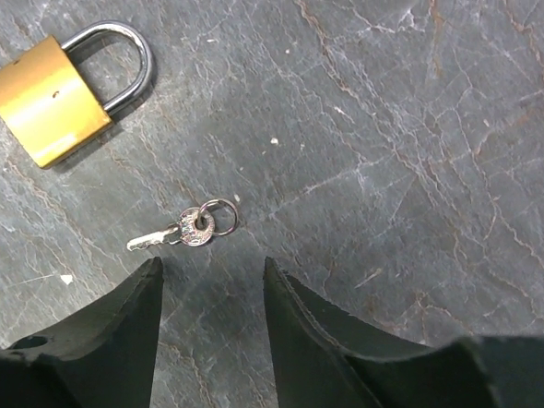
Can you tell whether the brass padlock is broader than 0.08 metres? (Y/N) N
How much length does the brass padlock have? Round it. That's around 0.06 metres.
